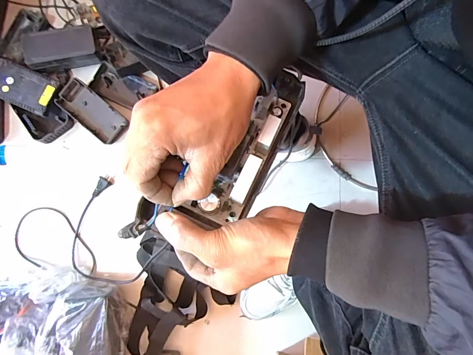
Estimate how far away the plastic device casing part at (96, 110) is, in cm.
78.1
